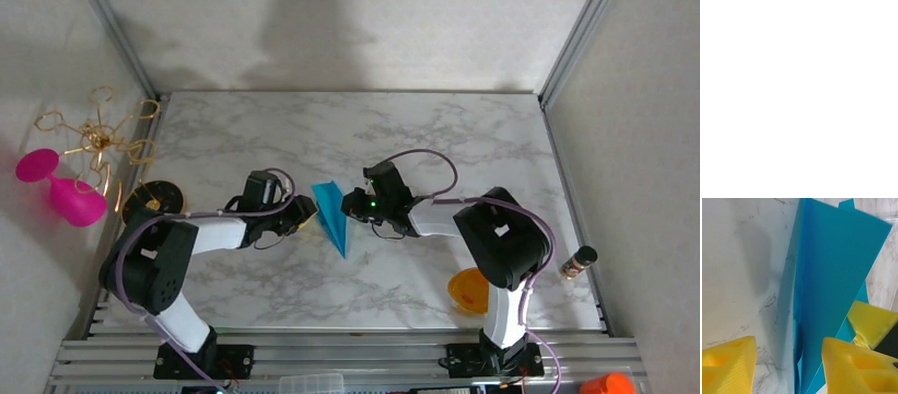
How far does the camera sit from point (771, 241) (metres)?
0.110 meters
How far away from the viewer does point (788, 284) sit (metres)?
0.134 meters
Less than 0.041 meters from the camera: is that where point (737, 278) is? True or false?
false
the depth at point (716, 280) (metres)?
0.086 meters
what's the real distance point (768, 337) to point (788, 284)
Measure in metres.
0.047 meters
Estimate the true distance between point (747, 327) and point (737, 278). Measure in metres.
0.036 meters
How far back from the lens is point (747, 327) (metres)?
0.110 meters
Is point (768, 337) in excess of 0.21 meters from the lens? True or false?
false
